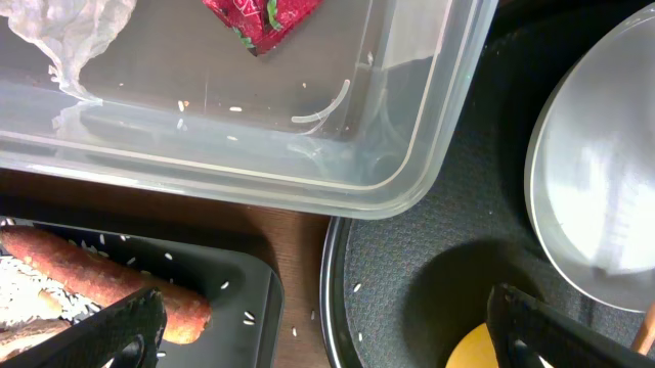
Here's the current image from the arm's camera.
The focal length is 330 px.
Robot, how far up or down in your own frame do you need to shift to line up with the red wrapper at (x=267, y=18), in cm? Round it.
up by 7 centimetres
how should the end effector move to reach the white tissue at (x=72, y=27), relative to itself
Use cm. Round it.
left by 12 centimetres, up by 7 centimetres, forward by 10 centimetres
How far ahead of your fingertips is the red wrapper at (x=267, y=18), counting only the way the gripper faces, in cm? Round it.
11 centimetres
